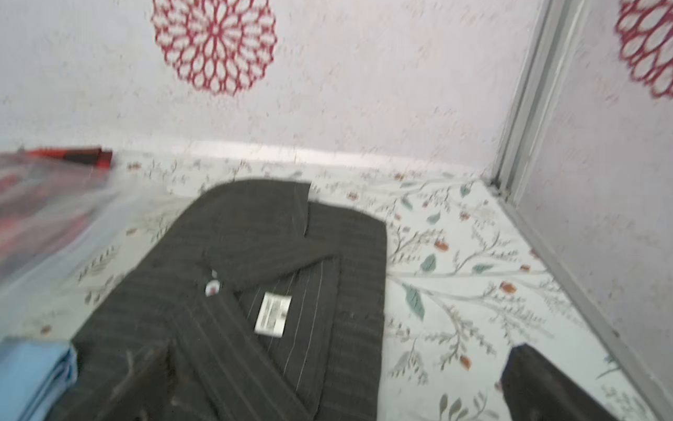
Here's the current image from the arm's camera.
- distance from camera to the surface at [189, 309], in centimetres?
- 27.6 cm.
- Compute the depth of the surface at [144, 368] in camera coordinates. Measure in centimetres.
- 8.9 cm.
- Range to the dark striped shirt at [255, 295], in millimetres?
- 301 mm.
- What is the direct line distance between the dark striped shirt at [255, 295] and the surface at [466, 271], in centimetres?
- 21.0 cm.
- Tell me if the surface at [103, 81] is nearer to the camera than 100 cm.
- Yes.
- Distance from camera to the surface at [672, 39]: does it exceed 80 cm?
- No.
